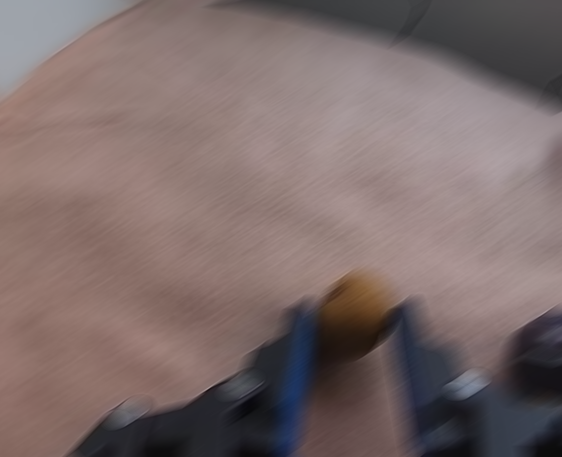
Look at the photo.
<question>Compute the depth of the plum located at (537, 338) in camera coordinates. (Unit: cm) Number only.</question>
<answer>11.7</answer>
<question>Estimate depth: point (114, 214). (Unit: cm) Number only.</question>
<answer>15.2</answer>
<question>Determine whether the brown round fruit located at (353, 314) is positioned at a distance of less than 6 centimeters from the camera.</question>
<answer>no</answer>
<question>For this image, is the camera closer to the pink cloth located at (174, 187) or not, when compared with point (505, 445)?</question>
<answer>no</answer>
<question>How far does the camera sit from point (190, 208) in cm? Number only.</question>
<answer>16.1</answer>
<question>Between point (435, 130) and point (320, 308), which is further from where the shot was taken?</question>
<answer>point (435, 130)</answer>
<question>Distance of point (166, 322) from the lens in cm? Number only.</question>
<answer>12.7</answer>
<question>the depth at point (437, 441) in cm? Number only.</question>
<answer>6.4</answer>
